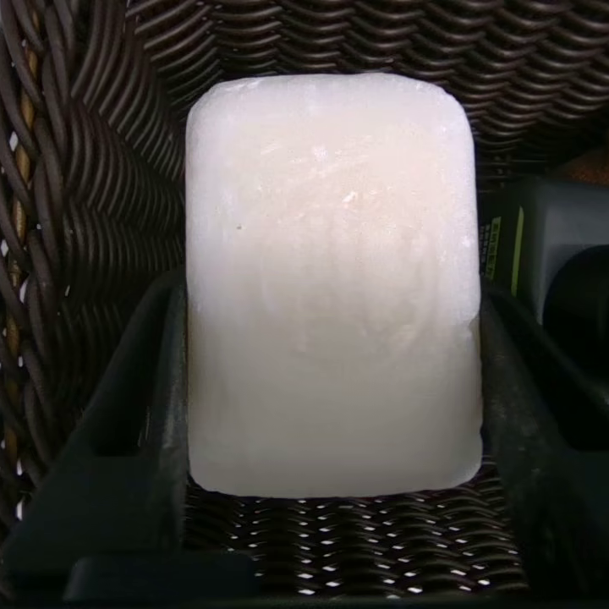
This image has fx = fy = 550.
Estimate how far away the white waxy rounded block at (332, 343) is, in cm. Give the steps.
True span ~ 8.9 cm
Edge pixels: (327, 75), (336, 496)
Span in the image = sqrt((336 - 327)**2 + (496 - 75)**2) = 421 px
Depth = focal length * true span / span in the image = 550 * 8.9 / 421 = 11.6 cm
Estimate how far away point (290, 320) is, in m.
0.112
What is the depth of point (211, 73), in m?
0.180
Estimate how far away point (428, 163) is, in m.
0.115
